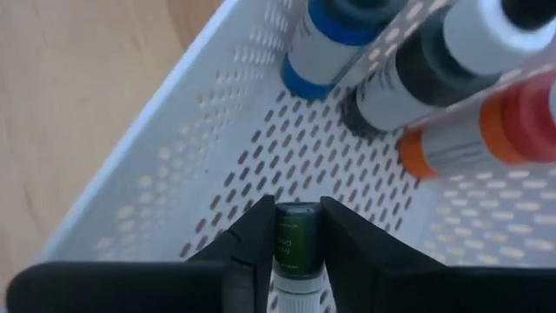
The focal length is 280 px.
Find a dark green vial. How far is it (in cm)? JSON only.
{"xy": [298, 253], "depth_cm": 9.1}
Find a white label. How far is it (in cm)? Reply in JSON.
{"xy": [391, 108], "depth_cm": 13.0}
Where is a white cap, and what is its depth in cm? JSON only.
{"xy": [298, 291], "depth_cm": 9.7}
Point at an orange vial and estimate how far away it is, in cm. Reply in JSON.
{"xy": [499, 133], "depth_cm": 11.3}
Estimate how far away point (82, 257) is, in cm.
7.9
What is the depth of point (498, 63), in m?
0.089
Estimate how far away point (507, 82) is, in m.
0.124
